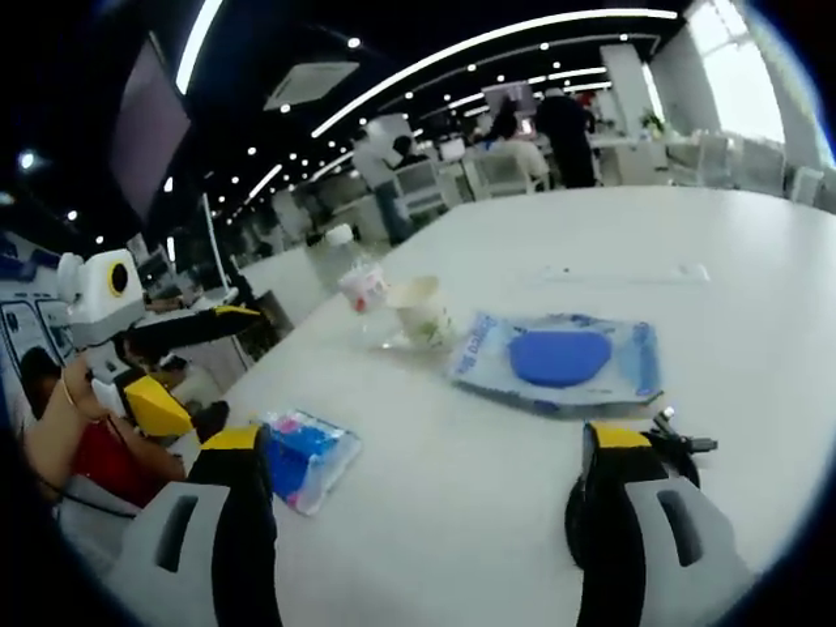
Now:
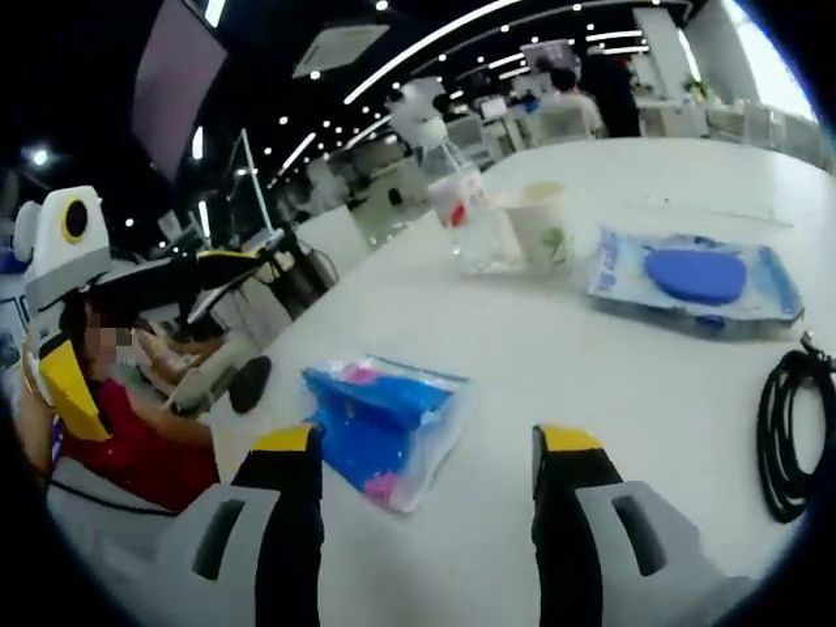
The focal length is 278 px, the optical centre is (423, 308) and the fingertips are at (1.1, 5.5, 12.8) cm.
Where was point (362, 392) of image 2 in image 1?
[289, 439]
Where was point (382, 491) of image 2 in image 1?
[293, 499]
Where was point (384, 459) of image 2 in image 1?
[295, 481]
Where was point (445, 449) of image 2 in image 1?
[332, 480]
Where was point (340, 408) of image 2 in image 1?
[274, 447]
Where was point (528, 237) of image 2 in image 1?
[410, 326]
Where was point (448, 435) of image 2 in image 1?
[334, 471]
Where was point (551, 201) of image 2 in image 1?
[425, 301]
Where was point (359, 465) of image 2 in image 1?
[282, 484]
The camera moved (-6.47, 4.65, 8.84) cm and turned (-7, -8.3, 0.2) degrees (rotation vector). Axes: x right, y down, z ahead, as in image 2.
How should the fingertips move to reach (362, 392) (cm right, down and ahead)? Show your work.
Same point in image 1: (289, 439)
Lens distortion: too large to triangulate
Depth: about 18.4 cm
Right of the camera: about -4.3 cm
Down from the camera: about 5.9 cm
Offset = (right, down, depth) - fingertips = (-4.3, 5.9, 18.4) - (1.1, 5.5, 12.8) = (-5.4, 0.4, 5.6) cm
If I closed now, would that point be between the fingertips? no
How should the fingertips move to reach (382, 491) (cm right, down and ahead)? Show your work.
Same point in image 1: (293, 499)
Lens distortion: too large to triangulate
Depth: about 14.2 cm
Right of the camera: about -2.6 cm
Down from the camera: about 11.3 cm
Offset = (right, down, depth) - fingertips = (-2.6, 11.3, 14.2) - (1.1, 5.5, 12.8) = (-3.7, 5.8, 1.4) cm
If I closed now, would that point be between the fingertips? no
